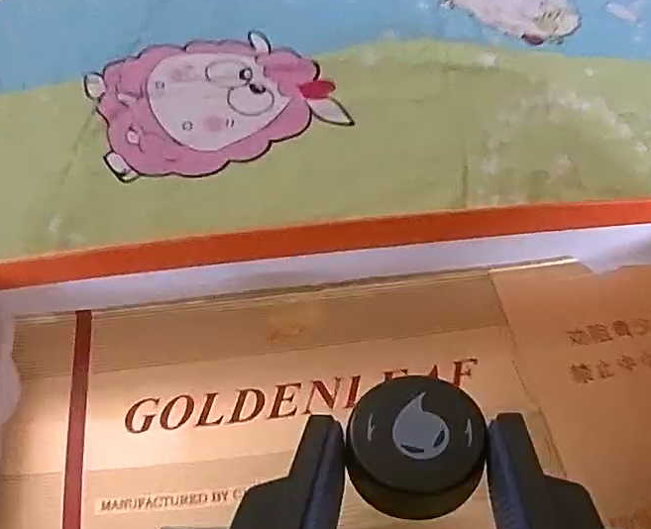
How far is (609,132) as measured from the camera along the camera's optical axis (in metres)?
0.27

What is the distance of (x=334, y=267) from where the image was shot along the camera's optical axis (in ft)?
0.67

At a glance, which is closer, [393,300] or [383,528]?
[383,528]

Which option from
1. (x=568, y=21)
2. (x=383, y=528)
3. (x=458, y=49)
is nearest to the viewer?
(x=383, y=528)

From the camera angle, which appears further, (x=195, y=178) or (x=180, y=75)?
(x=180, y=75)

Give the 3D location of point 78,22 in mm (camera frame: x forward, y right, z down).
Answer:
(327, -153, -144)

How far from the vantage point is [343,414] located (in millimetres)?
182

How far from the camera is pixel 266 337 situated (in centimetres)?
19.9

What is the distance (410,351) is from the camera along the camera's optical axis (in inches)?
7.70

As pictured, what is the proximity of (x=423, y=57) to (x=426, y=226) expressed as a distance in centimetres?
14.1

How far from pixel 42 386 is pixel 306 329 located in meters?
0.09

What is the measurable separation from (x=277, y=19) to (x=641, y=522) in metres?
0.30

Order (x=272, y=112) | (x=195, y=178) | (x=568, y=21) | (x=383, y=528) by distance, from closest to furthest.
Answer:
1. (x=383, y=528)
2. (x=195, y=178)
3. (x=272, y=112)
4. (x=568, y=21)

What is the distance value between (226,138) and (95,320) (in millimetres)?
102

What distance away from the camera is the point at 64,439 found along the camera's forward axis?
17.7 centimetres

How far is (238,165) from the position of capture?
253 mm

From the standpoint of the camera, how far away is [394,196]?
0.24 m

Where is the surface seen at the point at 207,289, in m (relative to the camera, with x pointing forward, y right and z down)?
(0.204, -0.040, 0.008)

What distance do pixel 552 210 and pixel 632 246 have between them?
0.05 m

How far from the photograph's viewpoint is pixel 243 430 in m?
0.18

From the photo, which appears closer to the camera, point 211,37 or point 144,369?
point 144,369

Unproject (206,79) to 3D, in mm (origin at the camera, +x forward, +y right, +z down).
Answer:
(288, -61, -91)

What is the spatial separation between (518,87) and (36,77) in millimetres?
256
